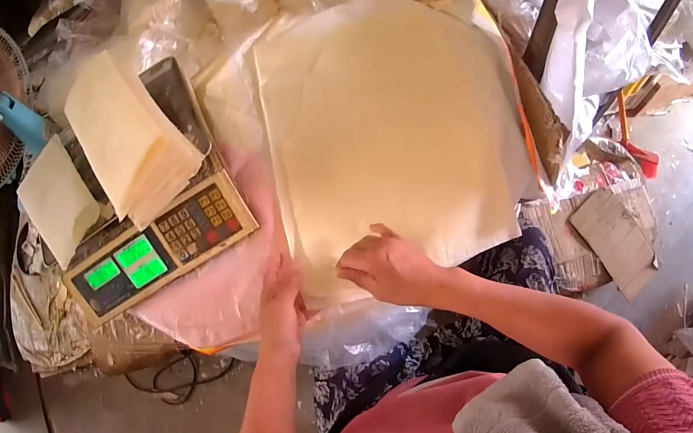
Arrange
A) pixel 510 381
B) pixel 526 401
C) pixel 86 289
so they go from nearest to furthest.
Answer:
pixel 526 401 < pixel 510 381 < pixel 86 289

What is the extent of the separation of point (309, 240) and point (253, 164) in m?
0.17

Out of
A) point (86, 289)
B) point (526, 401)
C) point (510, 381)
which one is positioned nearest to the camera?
point (526, 401)

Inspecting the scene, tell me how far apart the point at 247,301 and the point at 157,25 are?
21.90 inches

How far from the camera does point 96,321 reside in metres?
0.46

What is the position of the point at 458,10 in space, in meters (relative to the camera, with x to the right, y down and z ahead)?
(0.210, -0.395, 0.583)

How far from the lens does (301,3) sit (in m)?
0.61

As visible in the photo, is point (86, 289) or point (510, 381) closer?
point (510, 381)

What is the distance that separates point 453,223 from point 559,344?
23.3 centimetres

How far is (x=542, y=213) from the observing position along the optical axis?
2.861 ft

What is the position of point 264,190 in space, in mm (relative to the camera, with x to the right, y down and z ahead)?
(-124, -38, 533)

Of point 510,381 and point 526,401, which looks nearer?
point 526,401

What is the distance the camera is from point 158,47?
549 millimetres

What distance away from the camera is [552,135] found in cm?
43.7

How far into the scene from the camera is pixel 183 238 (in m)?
0.47

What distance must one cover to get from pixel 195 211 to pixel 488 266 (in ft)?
1.55

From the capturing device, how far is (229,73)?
1.987ft

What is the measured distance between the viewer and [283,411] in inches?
14.47

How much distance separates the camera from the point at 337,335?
49.2 cm

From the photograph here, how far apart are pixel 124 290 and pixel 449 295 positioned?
0.46 meters

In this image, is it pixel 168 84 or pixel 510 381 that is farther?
pixel 168 84

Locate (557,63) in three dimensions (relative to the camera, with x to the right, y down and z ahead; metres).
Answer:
(0.303, -0.216, 0.417)

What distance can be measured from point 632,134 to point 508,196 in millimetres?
1269
